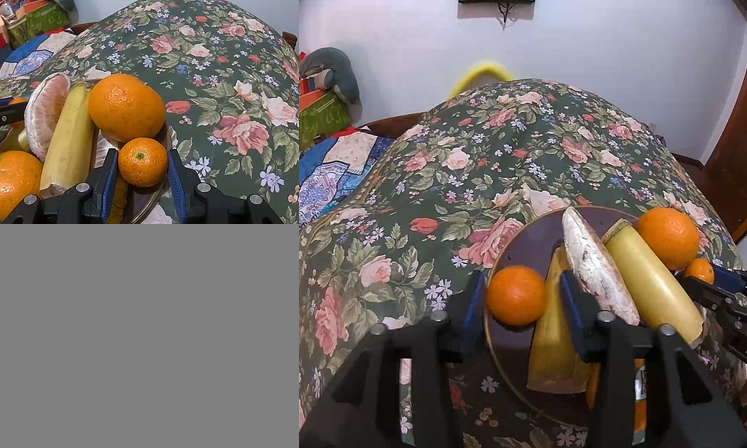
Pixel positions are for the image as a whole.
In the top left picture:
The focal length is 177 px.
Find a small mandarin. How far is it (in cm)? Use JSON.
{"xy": [142, 161], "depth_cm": 10.7}
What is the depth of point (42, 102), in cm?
14.8
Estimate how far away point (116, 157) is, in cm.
10.8
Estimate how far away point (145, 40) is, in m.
0.32
